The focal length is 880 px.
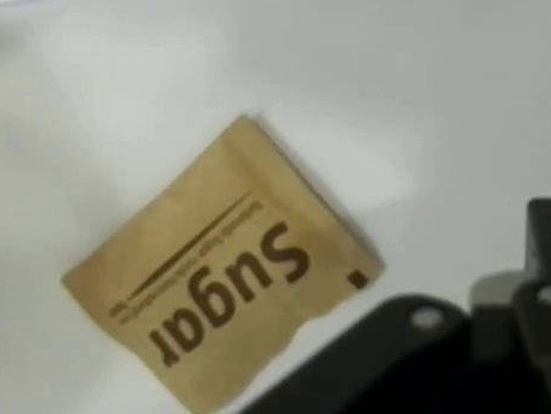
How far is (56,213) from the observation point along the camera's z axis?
0.216m

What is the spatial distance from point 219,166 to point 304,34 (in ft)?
0.117

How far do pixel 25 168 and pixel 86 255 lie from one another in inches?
0.95

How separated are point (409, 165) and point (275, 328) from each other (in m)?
0.051

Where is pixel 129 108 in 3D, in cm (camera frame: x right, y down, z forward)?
(-3.1, -2.2, 20.3)

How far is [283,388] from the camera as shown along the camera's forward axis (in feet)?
0.357

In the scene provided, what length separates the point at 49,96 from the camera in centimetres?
20.6

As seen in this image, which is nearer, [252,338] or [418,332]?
[418,332]

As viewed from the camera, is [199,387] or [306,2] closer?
[306,2]

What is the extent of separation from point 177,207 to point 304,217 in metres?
0.029

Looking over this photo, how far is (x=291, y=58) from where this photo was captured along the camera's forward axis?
0.626 feet

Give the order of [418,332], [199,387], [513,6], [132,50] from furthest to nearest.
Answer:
1. [199,387]
2. [132,50]
3. [513,6]
4. [418,332]

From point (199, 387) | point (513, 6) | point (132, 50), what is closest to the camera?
point (513, 6)

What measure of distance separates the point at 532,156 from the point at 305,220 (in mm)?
53

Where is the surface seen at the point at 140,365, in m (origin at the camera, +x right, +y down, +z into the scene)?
(-0.031, 0.038, 0.226)

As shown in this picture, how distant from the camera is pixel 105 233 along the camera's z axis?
21.6cm

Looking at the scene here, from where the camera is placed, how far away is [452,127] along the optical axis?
0.188 metres

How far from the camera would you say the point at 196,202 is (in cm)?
20.5

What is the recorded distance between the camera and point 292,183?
199 mm

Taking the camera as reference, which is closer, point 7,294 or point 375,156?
point 375,156

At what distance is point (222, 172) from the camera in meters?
0.202

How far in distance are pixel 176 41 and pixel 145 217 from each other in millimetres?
41

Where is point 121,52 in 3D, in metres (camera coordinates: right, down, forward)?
(-0.032, -0.034, 0.199)
